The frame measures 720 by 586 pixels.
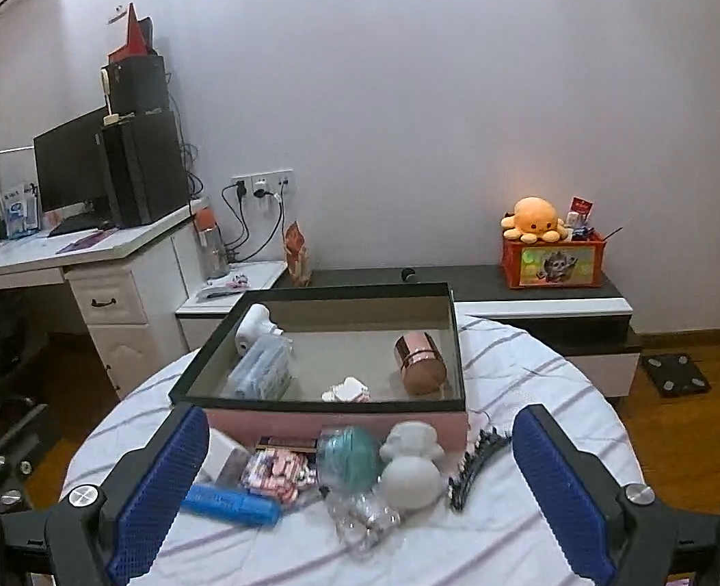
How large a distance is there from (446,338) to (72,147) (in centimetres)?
166.7

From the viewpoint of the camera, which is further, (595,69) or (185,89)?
(185,89)

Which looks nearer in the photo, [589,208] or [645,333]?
[589,208]

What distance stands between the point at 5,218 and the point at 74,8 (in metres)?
1.202

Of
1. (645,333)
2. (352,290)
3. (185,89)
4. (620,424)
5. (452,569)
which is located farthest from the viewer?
(645,333)

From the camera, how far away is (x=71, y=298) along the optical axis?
1.947 m

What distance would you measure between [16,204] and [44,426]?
7.812ft

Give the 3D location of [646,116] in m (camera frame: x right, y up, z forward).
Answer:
(1.026, 0.632, 1.160)

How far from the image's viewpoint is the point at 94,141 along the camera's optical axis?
52.61 inches

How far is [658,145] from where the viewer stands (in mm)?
1193

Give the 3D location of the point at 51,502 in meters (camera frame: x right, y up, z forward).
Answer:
(-1.092, -0.741, 1.059)

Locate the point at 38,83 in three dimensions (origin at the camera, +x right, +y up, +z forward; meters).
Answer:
(-1.568, 1.026, 1.424)

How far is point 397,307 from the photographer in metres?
0.557

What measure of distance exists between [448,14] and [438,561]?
4.728ft

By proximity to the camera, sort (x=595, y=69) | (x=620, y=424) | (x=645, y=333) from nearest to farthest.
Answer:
(x=620, y=424) → (x=595, y=69) → (x=645, y=333)

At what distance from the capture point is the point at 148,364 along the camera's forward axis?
127.5cm

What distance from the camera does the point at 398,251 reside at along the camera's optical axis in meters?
1.535

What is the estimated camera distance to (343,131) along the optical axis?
138.3 cm

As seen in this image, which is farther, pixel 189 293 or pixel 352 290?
pixel 189 293

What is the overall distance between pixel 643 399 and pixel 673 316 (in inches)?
18.05

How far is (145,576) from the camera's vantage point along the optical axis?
0.243 metres

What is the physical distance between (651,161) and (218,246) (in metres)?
1.663

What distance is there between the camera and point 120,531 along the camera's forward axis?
61mm
